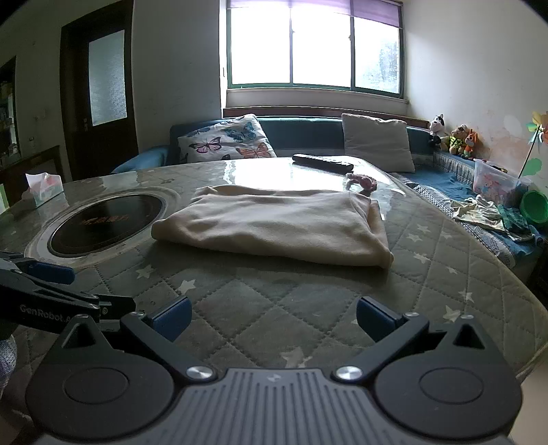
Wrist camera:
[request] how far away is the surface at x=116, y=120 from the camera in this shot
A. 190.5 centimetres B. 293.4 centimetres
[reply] A.
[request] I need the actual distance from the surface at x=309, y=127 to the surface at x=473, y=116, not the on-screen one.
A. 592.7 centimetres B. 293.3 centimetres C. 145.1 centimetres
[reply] C.
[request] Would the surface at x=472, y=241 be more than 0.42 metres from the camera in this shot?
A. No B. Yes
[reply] A.
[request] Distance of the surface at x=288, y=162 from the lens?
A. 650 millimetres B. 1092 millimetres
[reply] A.
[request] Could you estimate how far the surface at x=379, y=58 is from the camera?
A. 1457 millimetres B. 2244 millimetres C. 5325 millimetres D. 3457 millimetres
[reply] B.
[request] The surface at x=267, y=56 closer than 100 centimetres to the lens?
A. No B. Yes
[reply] A.
